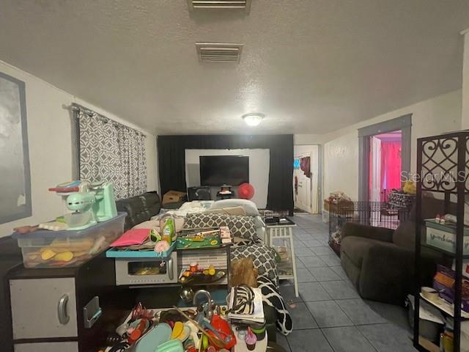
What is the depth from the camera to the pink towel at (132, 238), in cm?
97.1
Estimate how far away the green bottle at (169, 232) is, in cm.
99.4
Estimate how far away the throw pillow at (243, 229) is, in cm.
189.8
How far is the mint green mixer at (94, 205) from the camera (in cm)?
85.5
